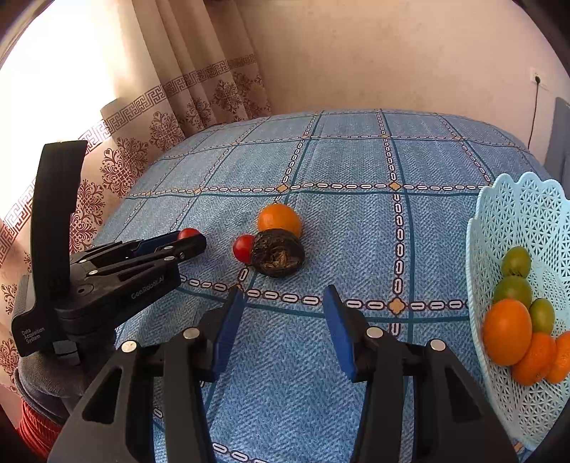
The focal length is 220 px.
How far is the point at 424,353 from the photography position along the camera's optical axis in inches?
2.48

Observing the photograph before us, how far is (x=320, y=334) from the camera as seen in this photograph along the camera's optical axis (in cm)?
13.7

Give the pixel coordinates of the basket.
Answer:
[516,221]

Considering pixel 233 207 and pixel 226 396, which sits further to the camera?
pixel 233 207

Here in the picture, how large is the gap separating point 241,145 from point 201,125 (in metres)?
0.373

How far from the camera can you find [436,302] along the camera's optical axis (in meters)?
0.124

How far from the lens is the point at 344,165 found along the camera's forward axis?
0.250 metres

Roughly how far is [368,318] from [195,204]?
24.1cm

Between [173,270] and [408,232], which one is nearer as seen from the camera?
[173,270]

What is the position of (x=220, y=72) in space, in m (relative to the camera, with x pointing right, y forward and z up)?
(-0.223, 0.602, 0.580)

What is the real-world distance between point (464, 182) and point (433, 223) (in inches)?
3.24

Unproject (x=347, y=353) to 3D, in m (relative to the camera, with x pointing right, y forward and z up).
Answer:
(0.024, 0.071, -0.044)

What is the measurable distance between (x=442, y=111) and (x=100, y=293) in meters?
1.238

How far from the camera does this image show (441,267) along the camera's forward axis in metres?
0.139

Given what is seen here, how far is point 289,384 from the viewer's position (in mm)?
120

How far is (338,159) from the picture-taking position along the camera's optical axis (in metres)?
0.261

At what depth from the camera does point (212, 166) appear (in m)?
0.328

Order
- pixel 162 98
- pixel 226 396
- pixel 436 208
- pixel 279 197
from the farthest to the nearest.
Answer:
pixel 162 98, pixel 279 197, pixel 436 208, pixel 226 396
